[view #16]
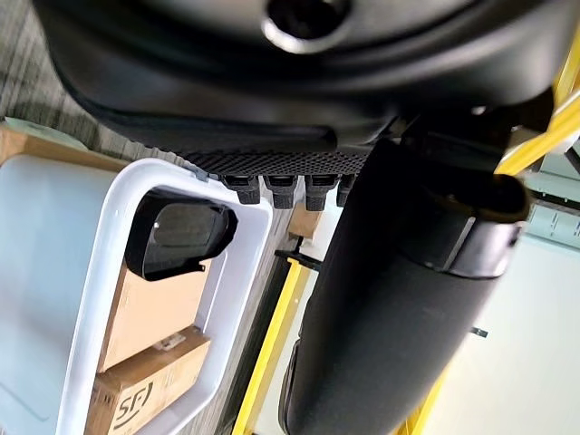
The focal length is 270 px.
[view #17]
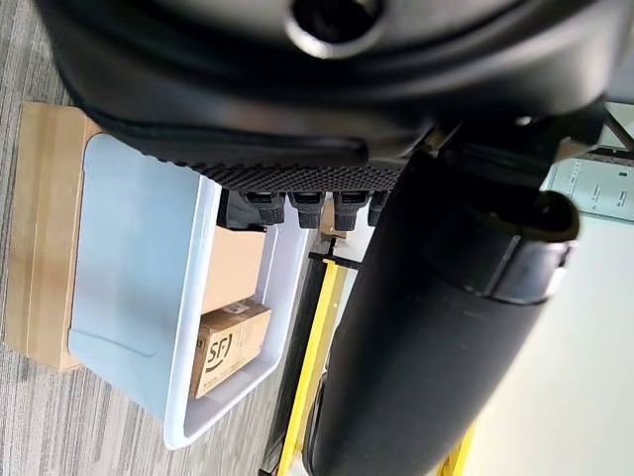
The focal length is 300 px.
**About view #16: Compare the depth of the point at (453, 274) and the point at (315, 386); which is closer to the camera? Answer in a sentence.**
From the camera's viewpoint, the closer of the point at (453, 274) and the point at (315, 386) is the point at (453, 274).

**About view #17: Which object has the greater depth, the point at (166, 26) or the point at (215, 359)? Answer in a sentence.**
Between the point at (166, 26) and the point at (215, 359), the object deeper in the scene is the point at (215, 359).

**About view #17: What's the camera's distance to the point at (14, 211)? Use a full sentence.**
The camera's distance to the point at (14, 211) comes out to 53.9 centimeters.

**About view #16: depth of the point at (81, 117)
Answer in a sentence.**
In camera coordinates, the point at (81, 117) has a depth of 64.5 centimeters.

